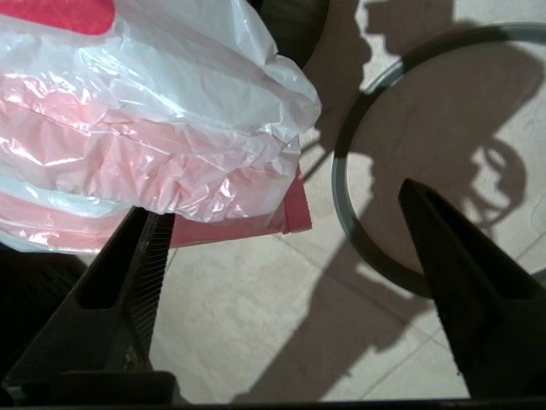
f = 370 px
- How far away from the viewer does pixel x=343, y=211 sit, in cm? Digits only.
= 39.2
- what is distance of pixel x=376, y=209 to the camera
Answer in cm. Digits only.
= 38.4
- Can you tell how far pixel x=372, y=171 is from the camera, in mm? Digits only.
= 372
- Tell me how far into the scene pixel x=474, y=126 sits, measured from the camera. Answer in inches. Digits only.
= 13.0
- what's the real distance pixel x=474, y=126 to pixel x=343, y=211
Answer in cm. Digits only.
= 14.3
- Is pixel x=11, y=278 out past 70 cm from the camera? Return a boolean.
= false
